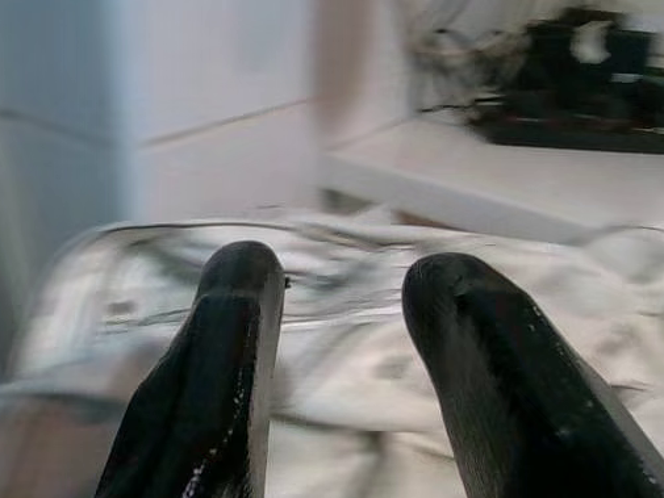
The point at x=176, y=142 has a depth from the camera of 12.7 inches.
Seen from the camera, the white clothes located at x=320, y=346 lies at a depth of 7.2 inches.
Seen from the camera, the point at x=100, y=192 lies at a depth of 12.6 inches.
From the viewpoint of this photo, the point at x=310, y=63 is 16.9 inches away.
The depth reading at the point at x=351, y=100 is 20.1 inches.
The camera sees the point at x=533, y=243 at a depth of 12.7 inches.
